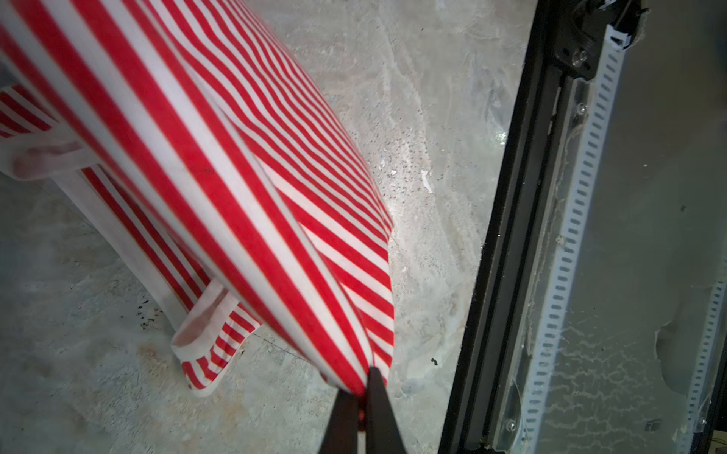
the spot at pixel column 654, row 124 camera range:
33.2 cm
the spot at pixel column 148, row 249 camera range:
18.0 cm
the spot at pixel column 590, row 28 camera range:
26.8 cm
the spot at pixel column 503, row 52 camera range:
25.7 cm
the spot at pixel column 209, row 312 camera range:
18.6 cm
